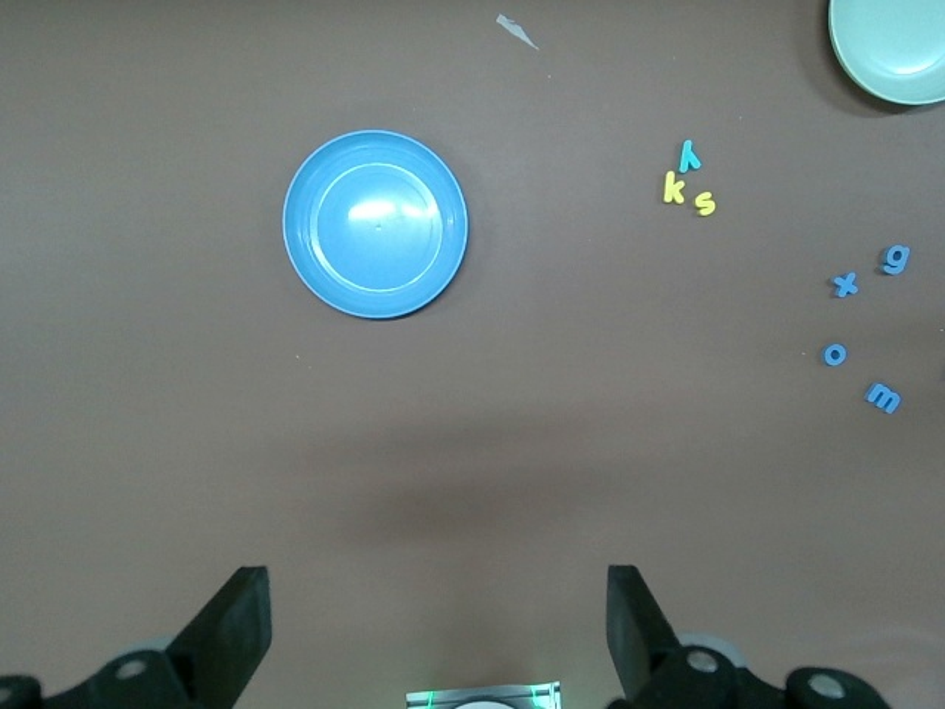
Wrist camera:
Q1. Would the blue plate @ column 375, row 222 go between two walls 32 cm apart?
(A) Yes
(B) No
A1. A

